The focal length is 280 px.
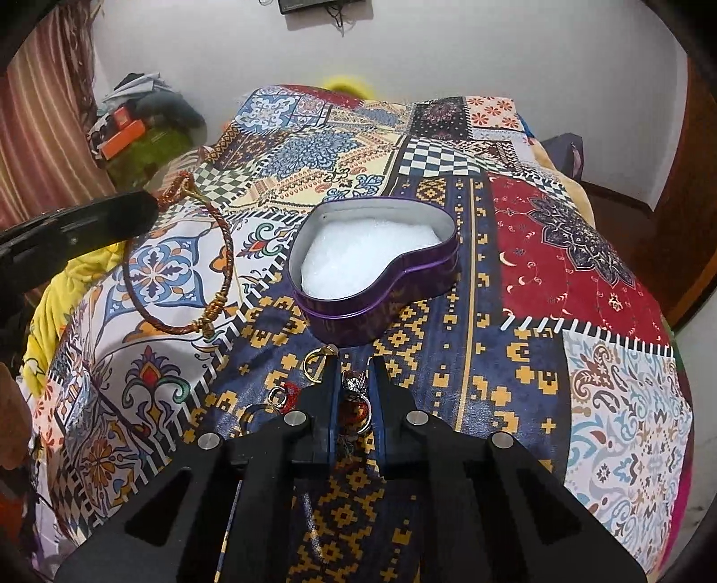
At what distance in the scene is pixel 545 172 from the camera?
318mm

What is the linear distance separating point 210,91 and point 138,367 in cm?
171.7

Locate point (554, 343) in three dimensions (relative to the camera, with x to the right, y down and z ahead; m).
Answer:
(0.103, 0.023, 0.109)

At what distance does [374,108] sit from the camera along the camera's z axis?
59.7 centimetres

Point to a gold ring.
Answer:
(316,366)

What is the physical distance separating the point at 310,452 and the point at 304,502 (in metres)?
0.05

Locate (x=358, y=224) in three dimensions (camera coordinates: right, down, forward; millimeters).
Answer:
(6, -49, 182)

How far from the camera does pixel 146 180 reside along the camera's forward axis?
1143 mm

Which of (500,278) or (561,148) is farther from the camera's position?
(561,148)

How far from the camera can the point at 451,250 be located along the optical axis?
0.453ft

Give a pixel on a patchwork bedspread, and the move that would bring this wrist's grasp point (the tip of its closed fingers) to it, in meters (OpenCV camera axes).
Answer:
(560, 269), offset (0.137, -0.054, 0.012)

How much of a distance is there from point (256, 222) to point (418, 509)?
0.806 feet

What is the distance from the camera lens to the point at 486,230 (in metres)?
0.18

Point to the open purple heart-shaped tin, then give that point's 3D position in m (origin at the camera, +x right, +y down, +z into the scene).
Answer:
(377, 287), at (0.013, -0.004, 0.126)

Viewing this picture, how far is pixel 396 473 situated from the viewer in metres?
0.07

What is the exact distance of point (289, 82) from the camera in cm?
108.2

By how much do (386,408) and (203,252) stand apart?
0.21 m

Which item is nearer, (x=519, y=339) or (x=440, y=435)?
(x=440, y=435)

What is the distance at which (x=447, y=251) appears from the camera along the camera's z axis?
137 millimetres

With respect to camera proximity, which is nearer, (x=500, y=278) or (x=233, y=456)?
(x=233, y=456)
